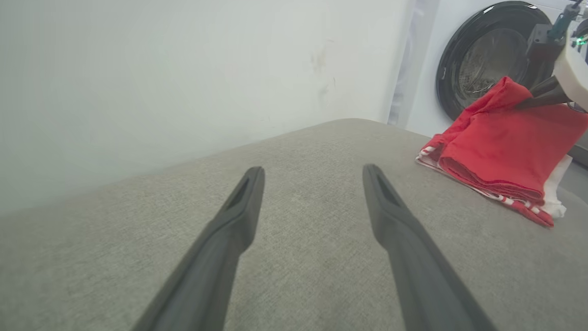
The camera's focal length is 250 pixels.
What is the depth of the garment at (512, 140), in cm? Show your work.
Physical span: about 13.0 cm
Edge pixels: (485, 196), (529, 107)
Apparent span = sqrt((529 - 485)^2 + (196 - 107)^2) = 99 px
Distance from the camera = focal length * physical span / apparent span = 250 * 13.0 / 99 = 32.8 cm
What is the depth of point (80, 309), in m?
0.140
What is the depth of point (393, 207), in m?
0.081
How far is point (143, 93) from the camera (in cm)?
41.5
